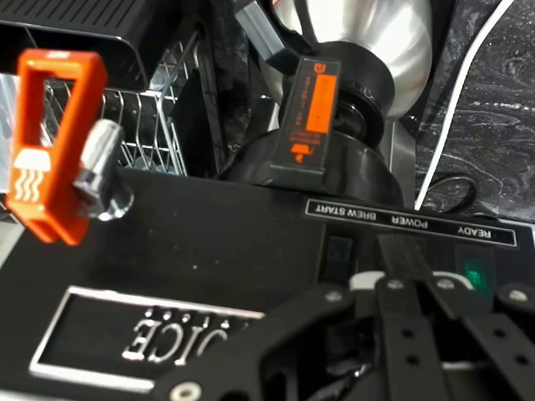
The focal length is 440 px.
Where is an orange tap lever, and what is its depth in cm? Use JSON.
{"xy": [42, 200], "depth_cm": 14.0}
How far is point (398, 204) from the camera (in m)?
0.283
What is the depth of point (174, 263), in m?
0.176
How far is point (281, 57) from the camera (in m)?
0.336
